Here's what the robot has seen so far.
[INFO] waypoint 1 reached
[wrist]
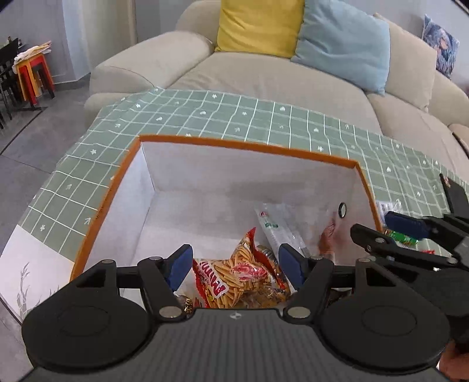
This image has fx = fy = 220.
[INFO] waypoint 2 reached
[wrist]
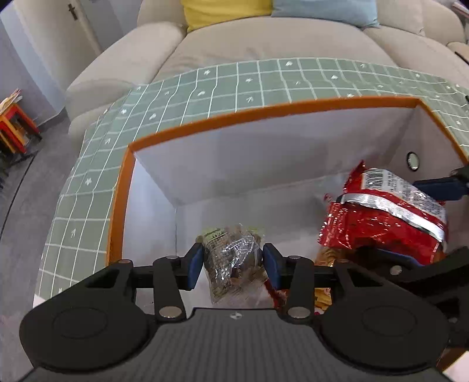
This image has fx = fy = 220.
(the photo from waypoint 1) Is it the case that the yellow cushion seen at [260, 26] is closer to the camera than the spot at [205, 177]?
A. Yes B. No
B
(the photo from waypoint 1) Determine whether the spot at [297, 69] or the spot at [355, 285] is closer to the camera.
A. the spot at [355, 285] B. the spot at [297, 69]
A
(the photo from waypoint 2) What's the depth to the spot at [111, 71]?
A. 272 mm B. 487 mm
B
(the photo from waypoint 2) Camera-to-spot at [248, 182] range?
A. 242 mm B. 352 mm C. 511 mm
A
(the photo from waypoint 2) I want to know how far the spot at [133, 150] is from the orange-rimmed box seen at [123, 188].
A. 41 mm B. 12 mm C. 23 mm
A
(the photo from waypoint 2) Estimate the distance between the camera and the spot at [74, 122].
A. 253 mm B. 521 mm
B
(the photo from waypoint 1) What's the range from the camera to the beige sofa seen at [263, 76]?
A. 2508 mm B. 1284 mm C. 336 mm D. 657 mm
D
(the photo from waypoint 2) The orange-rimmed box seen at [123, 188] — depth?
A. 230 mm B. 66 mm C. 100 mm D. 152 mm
D
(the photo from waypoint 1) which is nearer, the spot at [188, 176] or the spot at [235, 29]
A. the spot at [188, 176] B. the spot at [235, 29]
A
